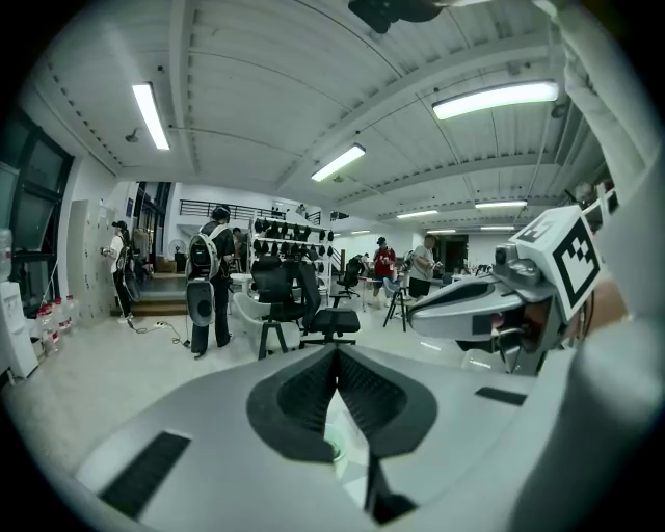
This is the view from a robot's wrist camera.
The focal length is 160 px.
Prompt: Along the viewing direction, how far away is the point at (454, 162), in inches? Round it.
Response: 78 in

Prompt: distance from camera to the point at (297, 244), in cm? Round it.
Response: 344 cm

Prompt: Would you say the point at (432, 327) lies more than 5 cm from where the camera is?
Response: yes

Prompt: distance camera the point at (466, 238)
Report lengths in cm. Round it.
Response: 417 cm

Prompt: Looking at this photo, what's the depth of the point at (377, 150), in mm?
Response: 2112 mm

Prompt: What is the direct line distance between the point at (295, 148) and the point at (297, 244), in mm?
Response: 1938 mm

